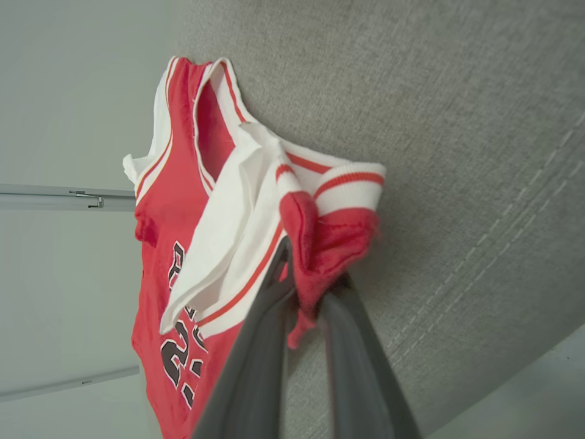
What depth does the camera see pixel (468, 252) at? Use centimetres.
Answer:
10.5 cm
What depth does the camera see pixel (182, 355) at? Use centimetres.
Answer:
26.0 cm
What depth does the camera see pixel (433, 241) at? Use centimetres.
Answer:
11.0 cm
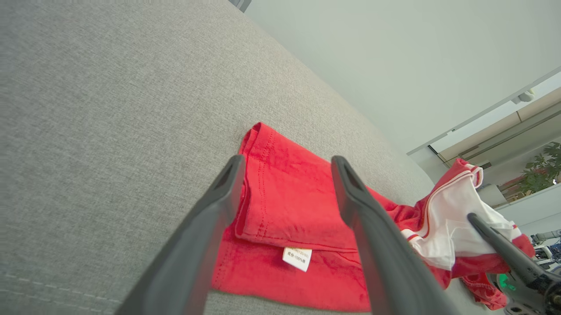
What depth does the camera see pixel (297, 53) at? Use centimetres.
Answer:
73.6 cm
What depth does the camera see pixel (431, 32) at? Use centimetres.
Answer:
65.1 cm
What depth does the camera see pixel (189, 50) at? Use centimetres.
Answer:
21.6 cm
